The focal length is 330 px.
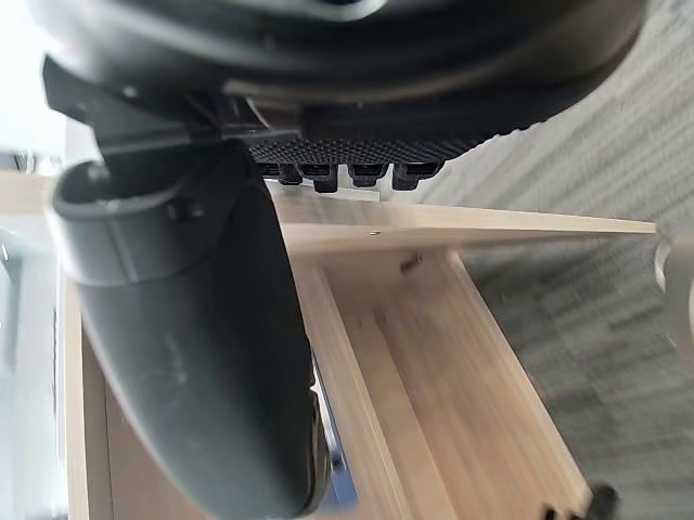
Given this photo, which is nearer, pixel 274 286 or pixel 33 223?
pixel 274 286

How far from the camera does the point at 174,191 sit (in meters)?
0.05

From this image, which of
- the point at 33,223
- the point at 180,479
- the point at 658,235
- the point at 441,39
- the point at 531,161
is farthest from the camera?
the point at 531,161

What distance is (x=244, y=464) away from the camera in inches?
2.66

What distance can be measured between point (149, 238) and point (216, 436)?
3.9 centimetres

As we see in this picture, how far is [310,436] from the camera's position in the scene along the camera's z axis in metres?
0.08

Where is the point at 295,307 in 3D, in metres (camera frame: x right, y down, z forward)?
(-0.013, 0.010, 0.075)

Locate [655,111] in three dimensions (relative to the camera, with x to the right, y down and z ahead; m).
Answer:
(0.538, -0.267, 0.570)

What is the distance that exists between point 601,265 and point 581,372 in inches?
9.05

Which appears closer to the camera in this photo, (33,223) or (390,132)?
(390,132)

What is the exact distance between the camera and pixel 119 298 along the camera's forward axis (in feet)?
0.15

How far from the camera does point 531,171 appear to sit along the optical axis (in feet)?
2.48

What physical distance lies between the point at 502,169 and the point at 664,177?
12.37 inches

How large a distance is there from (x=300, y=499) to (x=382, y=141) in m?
0.09

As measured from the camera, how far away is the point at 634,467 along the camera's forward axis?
62.3 centimetres

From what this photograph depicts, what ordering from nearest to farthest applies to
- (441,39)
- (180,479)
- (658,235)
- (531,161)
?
(441,39) < (180,479) < (658,235) < (531,161)

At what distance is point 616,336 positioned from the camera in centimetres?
64.5

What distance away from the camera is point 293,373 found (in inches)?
2.83

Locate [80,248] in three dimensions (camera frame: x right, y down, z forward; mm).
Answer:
(-37, -2, 45)

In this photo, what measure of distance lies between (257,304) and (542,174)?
33.02 inches

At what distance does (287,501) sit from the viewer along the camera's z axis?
3.02 inches

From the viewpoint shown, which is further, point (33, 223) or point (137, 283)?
point (33, 223)

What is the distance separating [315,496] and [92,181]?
0.09m
